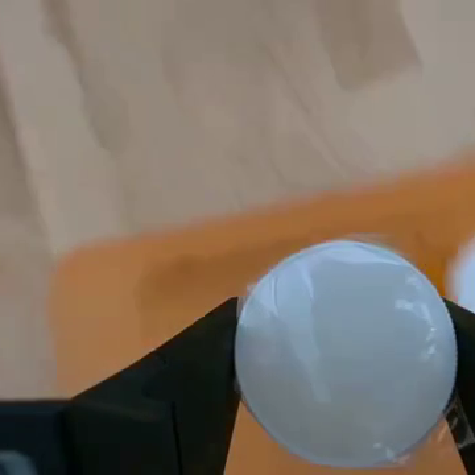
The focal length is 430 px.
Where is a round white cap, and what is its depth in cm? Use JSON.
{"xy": [346, 338], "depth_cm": 8.5}
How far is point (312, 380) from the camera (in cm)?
8.4
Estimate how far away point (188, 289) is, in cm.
23.7
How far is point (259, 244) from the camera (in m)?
0.237
